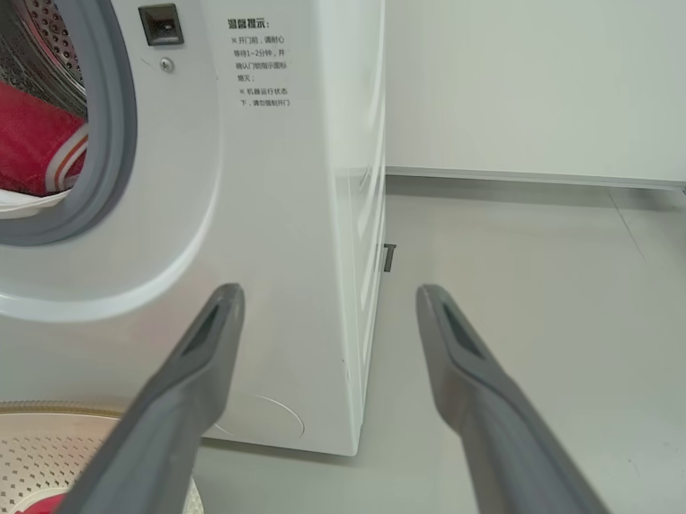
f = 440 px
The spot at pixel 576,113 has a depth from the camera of 788 millimetres.
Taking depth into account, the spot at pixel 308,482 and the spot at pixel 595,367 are 415 millimetres apart.
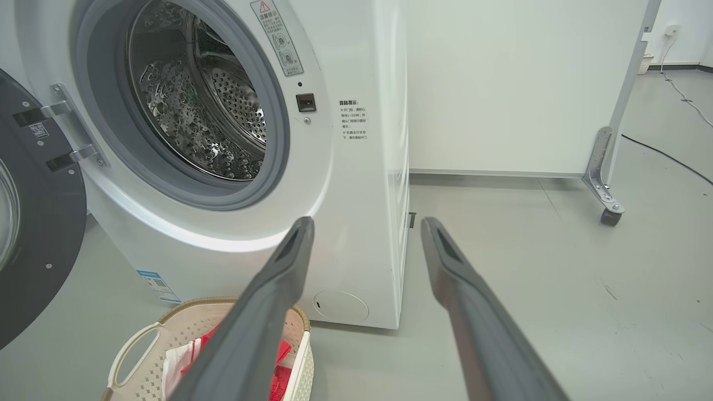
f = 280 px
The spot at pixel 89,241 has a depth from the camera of 960 millimetres.
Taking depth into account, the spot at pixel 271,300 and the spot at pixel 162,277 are 658 millimetres apart.
